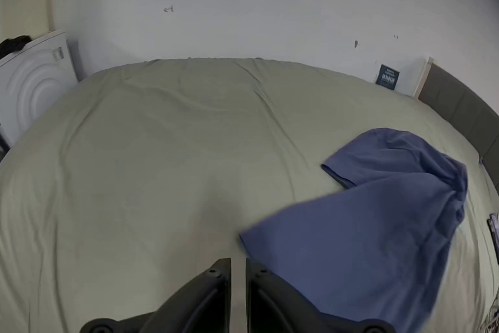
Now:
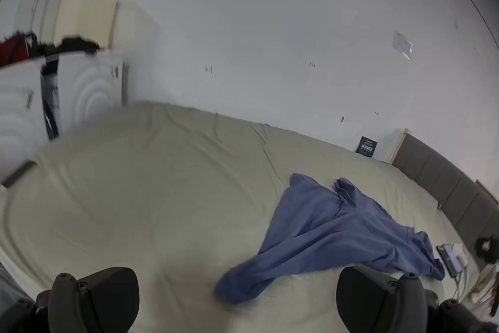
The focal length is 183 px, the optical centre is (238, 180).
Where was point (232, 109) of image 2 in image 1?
[209, 49]
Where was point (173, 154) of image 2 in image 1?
[105, 145]
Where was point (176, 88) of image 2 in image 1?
[134, 43]
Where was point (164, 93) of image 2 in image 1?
[122, 53]
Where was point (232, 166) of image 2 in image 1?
[201, 143]
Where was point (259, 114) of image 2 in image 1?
[246, 48]
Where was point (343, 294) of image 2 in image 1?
on the gripper
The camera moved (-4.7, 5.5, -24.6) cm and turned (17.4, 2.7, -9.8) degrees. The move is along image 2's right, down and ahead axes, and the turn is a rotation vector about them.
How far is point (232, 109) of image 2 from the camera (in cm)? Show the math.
Same point in image 1: (209, 49)
Lens distortion: too large to triangulate
Depth by eye ≈ 114.4 cm
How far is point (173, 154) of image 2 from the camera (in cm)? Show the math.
Same point in image 1: (105, 145)
Lens distortion: too large to triangulate
Depth by eye ≈ 51.0 cm
